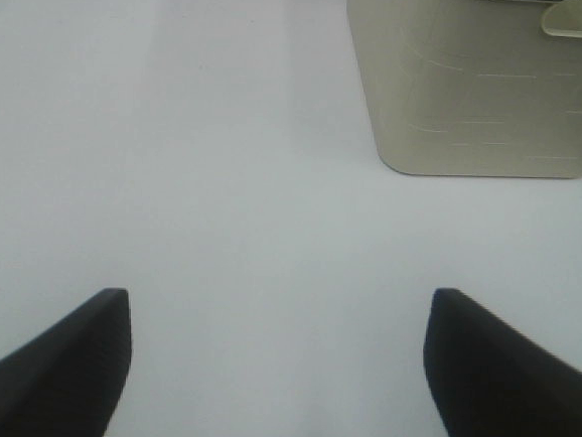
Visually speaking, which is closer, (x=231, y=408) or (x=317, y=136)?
(x=231, y=408)

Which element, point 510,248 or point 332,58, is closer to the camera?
point 510,248

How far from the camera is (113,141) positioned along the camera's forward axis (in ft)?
1.52

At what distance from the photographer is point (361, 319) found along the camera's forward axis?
36.7 cm

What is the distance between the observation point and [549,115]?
15.90 inches

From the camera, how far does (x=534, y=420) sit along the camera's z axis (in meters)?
0.08

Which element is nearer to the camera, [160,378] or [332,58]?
[160,378]

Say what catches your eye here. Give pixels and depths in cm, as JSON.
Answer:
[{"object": "bare white table", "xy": [209, 172], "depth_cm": 44.7}]

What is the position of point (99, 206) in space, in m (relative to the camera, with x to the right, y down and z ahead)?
(-0.158, -0.010, 0.413)

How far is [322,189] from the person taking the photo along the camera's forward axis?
1.459ft

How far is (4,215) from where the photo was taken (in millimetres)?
400

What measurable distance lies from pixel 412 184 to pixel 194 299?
22.0cm

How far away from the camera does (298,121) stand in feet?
1.64

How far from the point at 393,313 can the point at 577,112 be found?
0.709 feet

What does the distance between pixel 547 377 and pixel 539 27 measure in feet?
1.05

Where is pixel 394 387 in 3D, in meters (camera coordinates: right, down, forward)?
(0.067, 0.110, 0.339)

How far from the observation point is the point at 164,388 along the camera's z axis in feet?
1.07

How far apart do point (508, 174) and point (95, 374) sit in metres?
0.44
